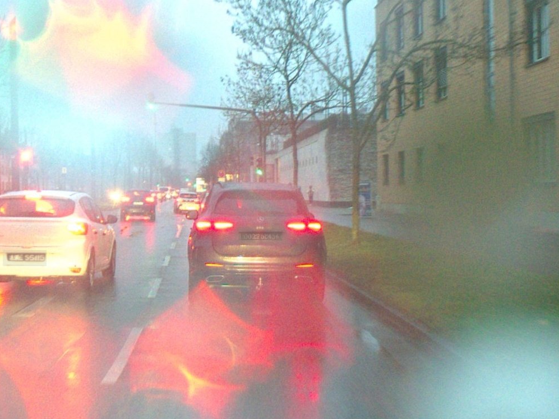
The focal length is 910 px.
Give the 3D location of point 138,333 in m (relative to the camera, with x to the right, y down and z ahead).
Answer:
(-1.72, 1.44, 11.11)

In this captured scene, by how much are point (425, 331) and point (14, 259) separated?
19.8ft

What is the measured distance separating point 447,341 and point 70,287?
6.01m

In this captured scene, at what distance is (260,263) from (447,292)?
2606mm

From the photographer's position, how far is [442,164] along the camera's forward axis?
3862cm

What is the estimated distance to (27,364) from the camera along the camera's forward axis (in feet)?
41.2

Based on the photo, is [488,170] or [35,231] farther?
[488,170]

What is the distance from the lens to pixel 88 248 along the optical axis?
1321 cm

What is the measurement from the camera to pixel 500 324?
363 inches

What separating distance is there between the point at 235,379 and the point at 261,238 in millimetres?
1684

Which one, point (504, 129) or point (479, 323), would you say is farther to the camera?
point (504, 129)

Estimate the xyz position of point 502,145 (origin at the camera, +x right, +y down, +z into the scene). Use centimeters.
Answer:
(757, -208, 3052)

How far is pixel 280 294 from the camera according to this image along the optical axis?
37.3 ft

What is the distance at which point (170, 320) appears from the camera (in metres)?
11.1

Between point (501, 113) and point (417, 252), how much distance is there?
12470mm

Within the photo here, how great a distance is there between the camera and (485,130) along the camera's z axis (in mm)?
32333

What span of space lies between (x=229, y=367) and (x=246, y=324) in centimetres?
55

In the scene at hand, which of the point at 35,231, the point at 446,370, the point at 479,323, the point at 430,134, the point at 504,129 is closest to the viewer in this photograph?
the point at 446,370

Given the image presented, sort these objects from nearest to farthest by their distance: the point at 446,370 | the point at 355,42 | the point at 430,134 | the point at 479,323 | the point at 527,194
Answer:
the point at 446,370
the point at 479,323
the point at 355,42
the point at 527,194
the point at 430,134

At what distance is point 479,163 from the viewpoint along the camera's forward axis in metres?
33.2

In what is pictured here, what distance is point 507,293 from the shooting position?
11.6 meters

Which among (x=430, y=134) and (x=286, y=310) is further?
(x=430, y=134)

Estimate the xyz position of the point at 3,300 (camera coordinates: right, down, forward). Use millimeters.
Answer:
(-3821, 1206, 12644)
